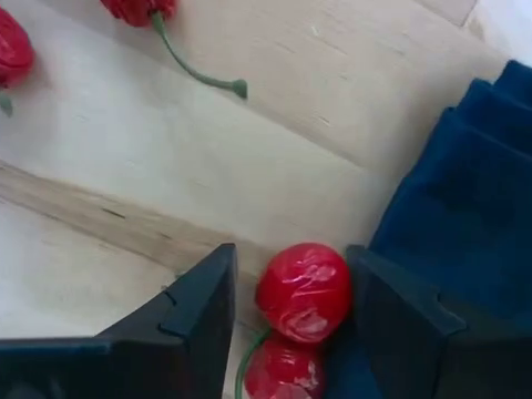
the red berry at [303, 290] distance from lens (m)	0.095
